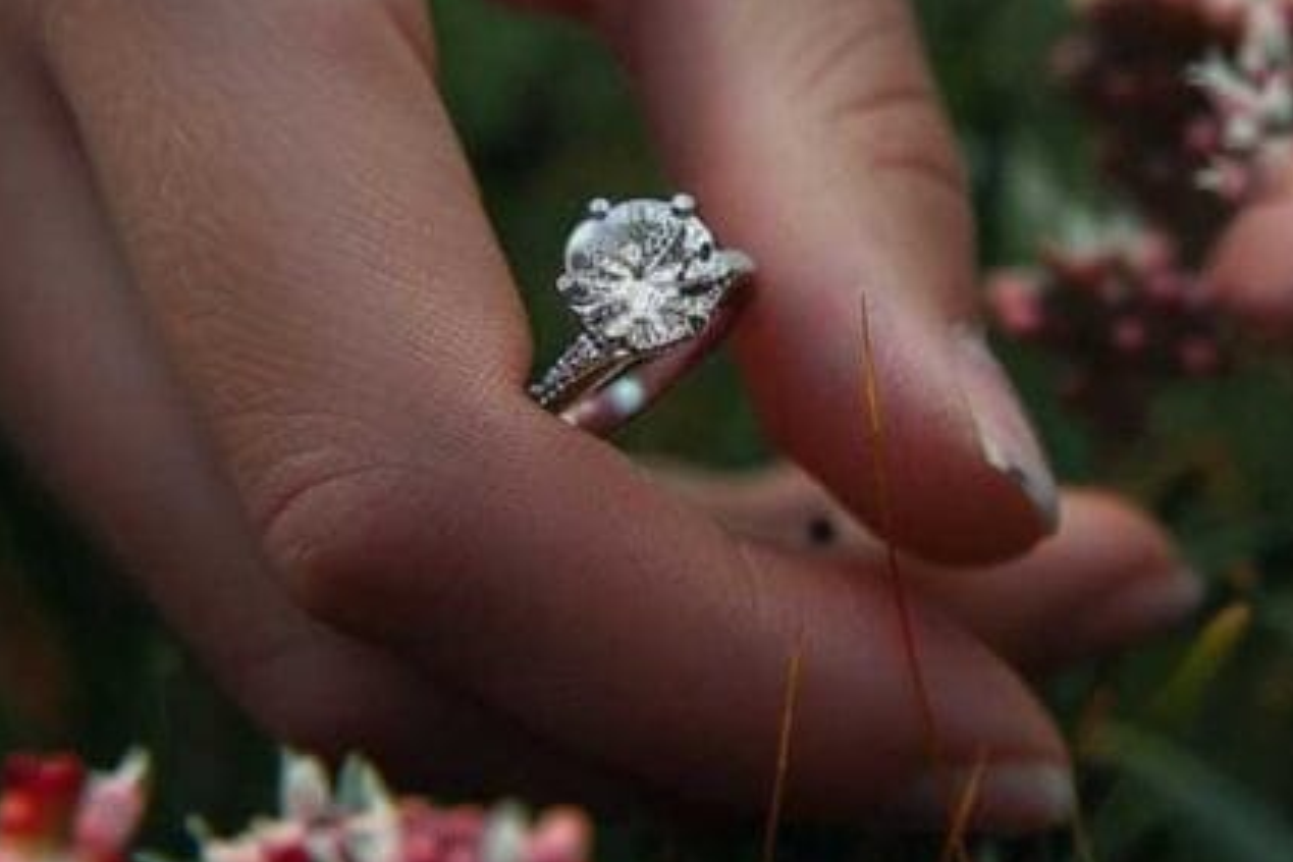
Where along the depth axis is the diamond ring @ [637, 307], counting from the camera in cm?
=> 29.3 cm
